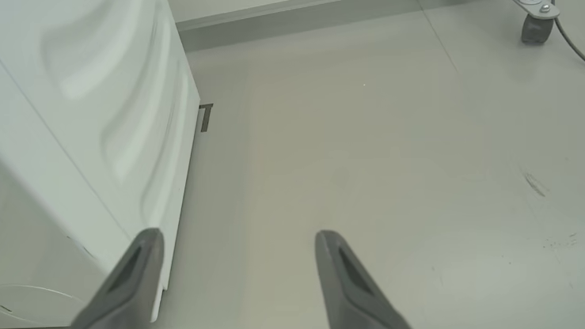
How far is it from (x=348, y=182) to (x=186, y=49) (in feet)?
1.993

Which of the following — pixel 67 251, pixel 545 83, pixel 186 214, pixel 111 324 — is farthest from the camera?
pixel 545 83

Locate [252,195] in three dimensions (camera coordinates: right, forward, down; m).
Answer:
(-0.063, 0.588, 0.045)

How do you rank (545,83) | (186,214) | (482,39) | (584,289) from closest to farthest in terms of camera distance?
(584,289) → (186,214) → (545,83) → (482,39)

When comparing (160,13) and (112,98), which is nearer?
(112,98)

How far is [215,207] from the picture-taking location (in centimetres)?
57.7

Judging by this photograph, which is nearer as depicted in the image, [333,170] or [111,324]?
[111,324]

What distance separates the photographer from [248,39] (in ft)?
3.194

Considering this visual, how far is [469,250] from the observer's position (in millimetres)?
482

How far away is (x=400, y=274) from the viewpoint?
1.527ft

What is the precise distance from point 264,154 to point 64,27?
378mm

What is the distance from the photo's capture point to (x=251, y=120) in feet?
2.399

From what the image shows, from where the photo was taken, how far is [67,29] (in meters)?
0.321

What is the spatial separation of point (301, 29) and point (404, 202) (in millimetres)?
560

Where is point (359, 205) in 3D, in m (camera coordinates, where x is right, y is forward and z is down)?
(0.086, 0.552, 0.055)

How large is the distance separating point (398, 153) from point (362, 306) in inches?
21.74

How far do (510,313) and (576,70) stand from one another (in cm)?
47.2

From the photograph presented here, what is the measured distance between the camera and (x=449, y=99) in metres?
0.703

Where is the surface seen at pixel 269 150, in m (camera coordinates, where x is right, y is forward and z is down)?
(-0.043, 0.661, -0.024)

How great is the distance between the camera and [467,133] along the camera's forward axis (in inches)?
25.03

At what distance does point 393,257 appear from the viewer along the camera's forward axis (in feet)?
1.586

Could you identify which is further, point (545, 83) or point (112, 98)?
point (545, 83)

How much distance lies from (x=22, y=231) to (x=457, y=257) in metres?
0.454
